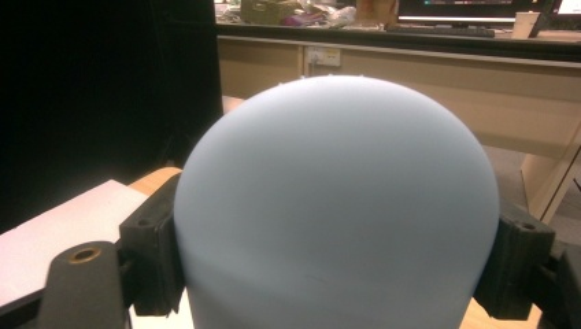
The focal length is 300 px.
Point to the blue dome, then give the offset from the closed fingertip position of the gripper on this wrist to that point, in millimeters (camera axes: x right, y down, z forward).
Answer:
[336,206], offset (1, 2, -50)

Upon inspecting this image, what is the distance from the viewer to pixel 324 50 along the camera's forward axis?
4.889ft

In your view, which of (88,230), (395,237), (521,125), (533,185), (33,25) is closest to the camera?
(395,237)

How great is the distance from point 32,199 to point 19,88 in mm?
370

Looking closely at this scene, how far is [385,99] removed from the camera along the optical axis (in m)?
0.067

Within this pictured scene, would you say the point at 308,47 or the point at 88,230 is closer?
the point at 88,230

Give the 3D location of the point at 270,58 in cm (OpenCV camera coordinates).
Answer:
(-10.8, -59.0, 165.8)

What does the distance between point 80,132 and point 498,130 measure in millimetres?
1700

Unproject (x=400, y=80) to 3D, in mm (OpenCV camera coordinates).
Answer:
(527, -400, 1414)

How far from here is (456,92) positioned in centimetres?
131.6

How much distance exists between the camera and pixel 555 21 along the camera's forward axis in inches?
51.43

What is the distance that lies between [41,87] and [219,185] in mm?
1222

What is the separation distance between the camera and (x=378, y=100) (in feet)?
0.220

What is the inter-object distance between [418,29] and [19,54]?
1560mm

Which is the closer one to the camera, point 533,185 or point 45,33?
point 45,33

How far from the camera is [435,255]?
6.5 centimetres

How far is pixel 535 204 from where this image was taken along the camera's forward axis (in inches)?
55.30

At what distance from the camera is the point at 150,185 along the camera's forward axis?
1.507ft
